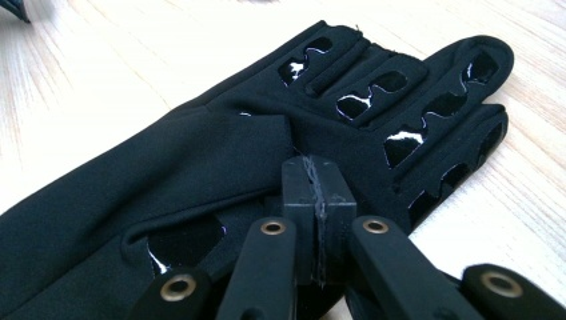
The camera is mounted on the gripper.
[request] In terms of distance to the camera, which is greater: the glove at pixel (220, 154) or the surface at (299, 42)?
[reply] the surface at (299, 42)
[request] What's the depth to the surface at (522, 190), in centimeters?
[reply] 11cm
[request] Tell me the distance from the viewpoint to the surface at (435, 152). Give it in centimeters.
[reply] 9cm
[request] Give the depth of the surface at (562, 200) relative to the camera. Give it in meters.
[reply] 0.11m
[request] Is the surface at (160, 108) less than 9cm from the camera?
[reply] no
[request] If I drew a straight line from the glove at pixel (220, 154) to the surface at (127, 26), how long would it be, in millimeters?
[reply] 131mm
